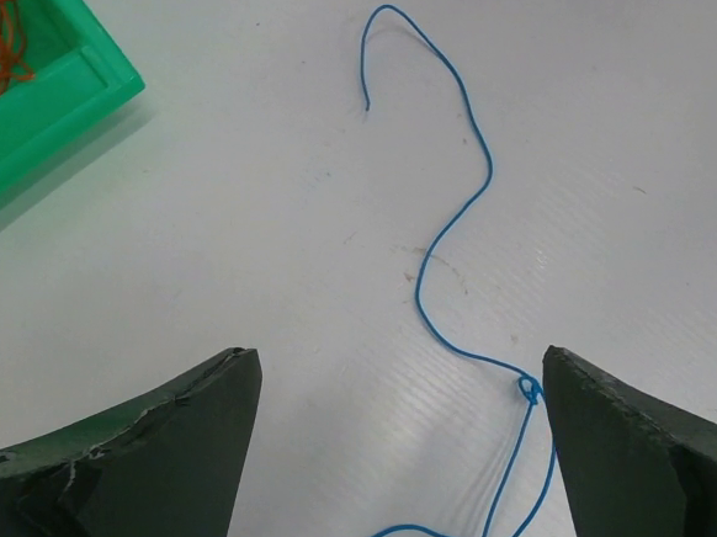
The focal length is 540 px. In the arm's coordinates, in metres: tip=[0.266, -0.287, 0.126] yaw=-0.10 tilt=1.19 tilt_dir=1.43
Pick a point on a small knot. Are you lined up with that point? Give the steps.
Small knot: pixel (530, 387)
Going straight down, the gripper lands at: (380, 405)
Offset right in the picture ≈ 0.073 m
Offset up in the picture ≈ 0.010 m
Picture right, in the arm's axes = (cos(yaw), sin(yaw)) = (cos(-0.10), sin(-0.10)) = (0.995, -0.100)
Picture up, in the arm's axes = (-sin(yaw), cos(yaw)) = (0.100, 0.995)
Move = offset right * picture right + offset up * picture up = 0.073 * (0.995, -0.100) + 0.010 * (0.100, 0.995) = (0.074, 0.003) m
New position = tip + move = (0.266, -0.287) + (0.074, 0.003) = (0.340, -0.284) m
Distance to move = sqrt(0.074^2 + 0.003^2) = 0.074 m
Lined up (within 0.02 m)? 0.074 >= 0.02, so no
